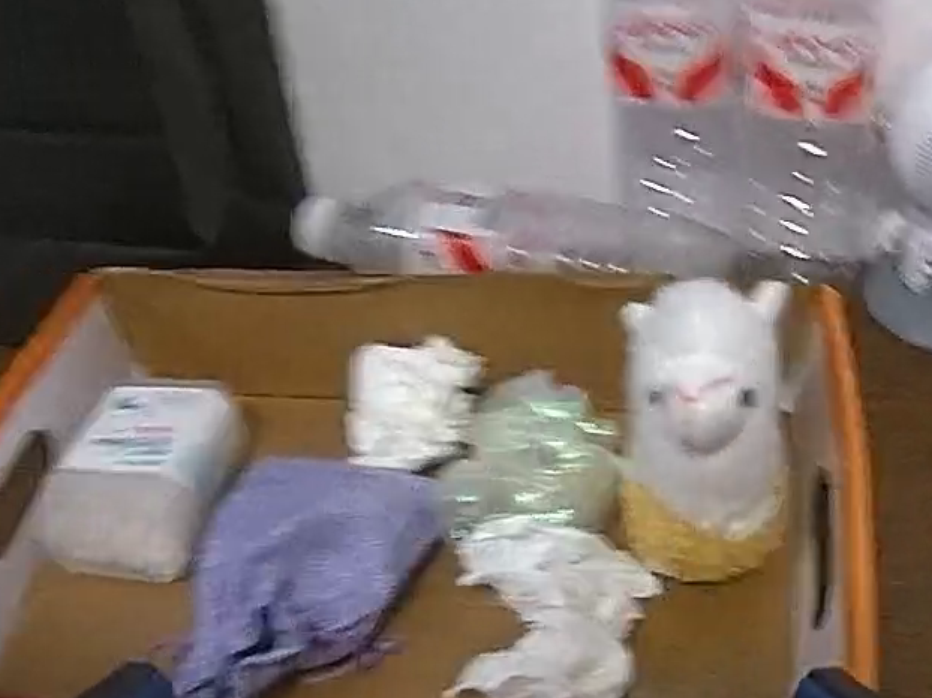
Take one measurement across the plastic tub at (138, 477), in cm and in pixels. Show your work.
Real span: about 8.6 cm
Edges: (94, 574), (183, 384)
Span in the image = sqrt((183 - 94)^2 + (574 - 384)^2) = 210 px
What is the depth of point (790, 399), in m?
0.440
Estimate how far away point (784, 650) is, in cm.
37.4
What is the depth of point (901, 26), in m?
0.470
